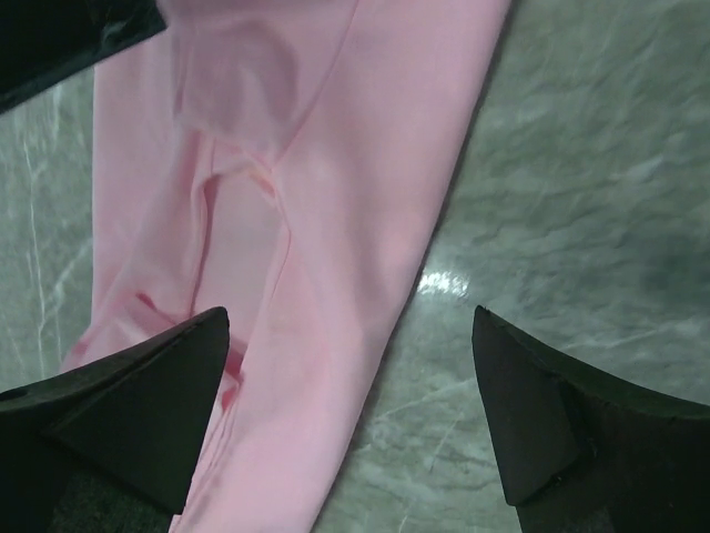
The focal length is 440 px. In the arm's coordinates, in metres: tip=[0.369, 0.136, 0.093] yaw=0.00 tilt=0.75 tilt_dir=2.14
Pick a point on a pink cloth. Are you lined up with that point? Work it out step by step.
Pink cloth: pixel (277, 138)
Spot straight below the gripper: (425, 264)
Gap right in the picture ≈ -0.078 m
Gap up in the picture ≈ 0.061 m
Picture right, in the arm's axes = (cos(yaw), sin(yaw)) = (cos(0.00), sin(0.00)) = (1.000, 0.000)
Picture up, in the arm's axes = (-sin(yaw), cos(yaw)) = (0.000, 1.000)
Move = gap right × picture right + gap up × picture up = -0.078 × (1.000, 0.000) + 0.061 × (0.000, 1.000) = (-0.078, 0.061) m
Goal = tip + move = (0.369, 0.136) + (-0.078, 0.061) = (0.291, 0.197) m
Length of the move = √((-0.078)² + 0.061²) = 0.099 m
Lined up (within 0.02 m)? 0.099 ≥ 0.02, so no
